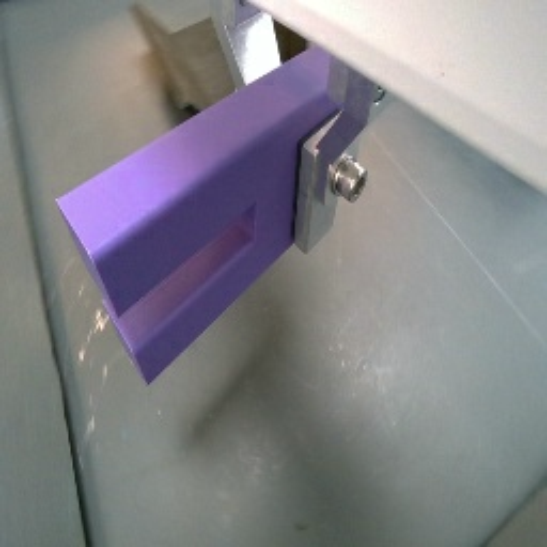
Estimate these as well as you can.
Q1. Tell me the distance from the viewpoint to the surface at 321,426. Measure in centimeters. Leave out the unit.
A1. 17.8

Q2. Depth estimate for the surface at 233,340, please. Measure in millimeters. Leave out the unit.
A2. 199

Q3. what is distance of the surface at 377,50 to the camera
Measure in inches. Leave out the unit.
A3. 2.7

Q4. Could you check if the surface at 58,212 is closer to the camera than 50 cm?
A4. yes

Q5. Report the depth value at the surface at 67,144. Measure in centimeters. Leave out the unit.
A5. 27.1

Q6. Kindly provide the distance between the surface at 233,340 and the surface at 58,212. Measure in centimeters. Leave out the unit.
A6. 15.3

